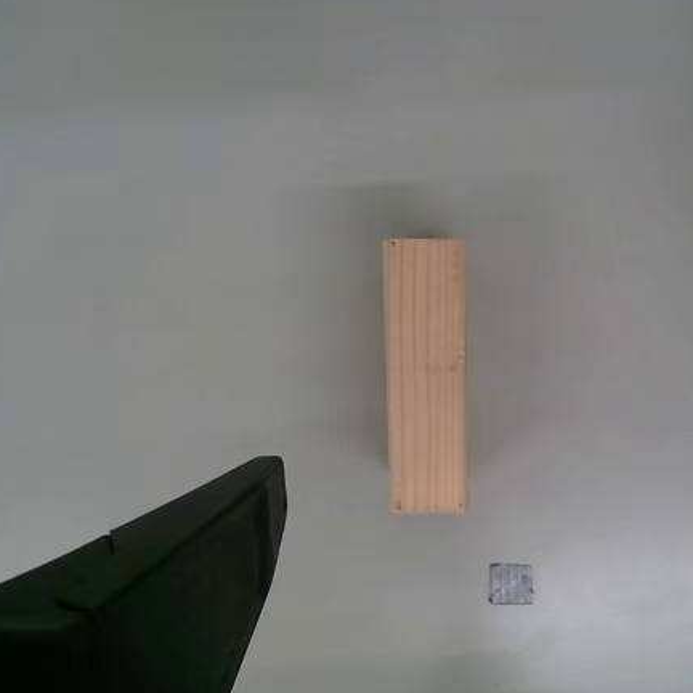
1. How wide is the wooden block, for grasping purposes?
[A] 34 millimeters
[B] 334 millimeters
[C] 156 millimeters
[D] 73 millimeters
[A] 34 millimeters
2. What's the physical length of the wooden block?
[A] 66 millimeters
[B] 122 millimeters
[B] 122 millimeters
